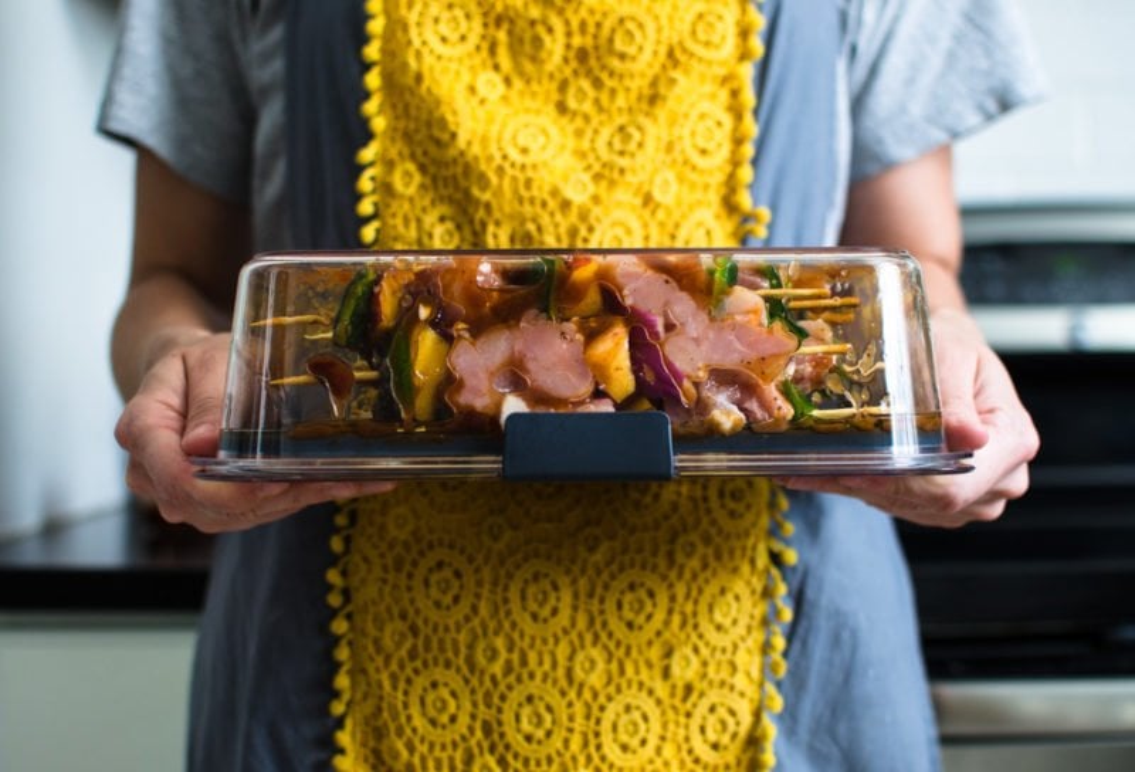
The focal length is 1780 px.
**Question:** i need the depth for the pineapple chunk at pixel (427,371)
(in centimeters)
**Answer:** 79.4

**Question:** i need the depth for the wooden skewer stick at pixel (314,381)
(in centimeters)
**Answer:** 81.3

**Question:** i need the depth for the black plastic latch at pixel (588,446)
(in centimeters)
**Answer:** 76.9

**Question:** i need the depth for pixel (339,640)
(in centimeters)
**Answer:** 99.5

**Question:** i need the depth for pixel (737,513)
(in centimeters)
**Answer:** 98.2

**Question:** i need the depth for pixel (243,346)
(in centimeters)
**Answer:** 82.9

